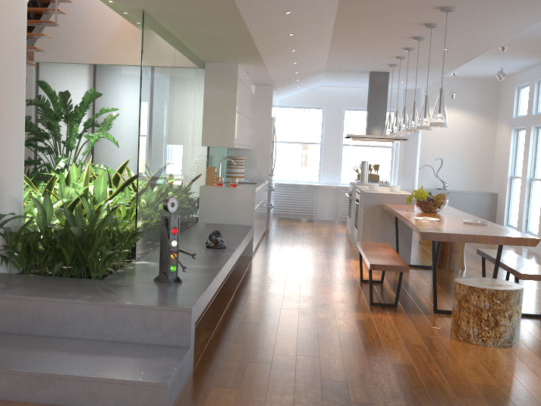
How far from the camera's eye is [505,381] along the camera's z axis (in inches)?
156

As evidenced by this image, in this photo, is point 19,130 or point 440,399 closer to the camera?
point 440,399

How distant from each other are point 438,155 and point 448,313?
714 cm

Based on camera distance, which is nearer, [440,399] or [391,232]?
[440,399]

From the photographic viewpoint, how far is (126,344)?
12.1 ft

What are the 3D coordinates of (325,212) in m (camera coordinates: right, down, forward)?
(1.06, 0.19, 13.05)

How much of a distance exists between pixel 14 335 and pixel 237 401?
135cm

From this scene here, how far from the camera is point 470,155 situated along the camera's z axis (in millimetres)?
12293

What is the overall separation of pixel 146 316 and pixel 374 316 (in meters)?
2.27

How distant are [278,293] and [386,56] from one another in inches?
157

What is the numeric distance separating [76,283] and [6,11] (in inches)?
71.6

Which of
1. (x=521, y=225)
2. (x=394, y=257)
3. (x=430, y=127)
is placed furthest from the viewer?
(x=521, y=225)

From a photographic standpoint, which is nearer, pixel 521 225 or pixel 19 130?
pixel 19 130

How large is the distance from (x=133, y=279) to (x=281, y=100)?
8959mm

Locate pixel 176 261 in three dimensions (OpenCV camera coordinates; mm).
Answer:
(-618, 384, 4385)

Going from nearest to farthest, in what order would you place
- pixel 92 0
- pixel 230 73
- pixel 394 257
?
pixel 394 257, pixel 230 73, pixel 92 0

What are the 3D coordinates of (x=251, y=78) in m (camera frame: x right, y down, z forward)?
(-0.27, -1.75, 9.48)

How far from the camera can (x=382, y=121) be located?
1024 centimetres

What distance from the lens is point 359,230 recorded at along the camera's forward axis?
28.1ft

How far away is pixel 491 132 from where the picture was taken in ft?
40.2

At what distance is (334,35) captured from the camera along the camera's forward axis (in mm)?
7256

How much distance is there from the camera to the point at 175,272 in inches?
173

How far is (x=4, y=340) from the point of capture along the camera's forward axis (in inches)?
142
